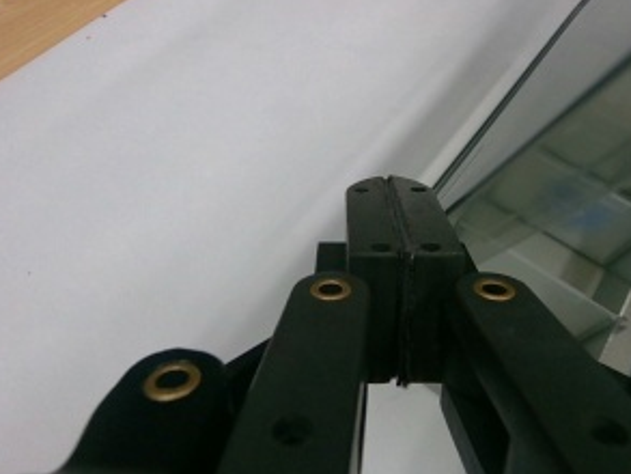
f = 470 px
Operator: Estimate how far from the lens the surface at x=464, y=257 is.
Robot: 84mm.
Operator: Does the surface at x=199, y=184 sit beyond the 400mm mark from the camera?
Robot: No.
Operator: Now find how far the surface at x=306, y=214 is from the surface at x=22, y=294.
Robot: 124mm.
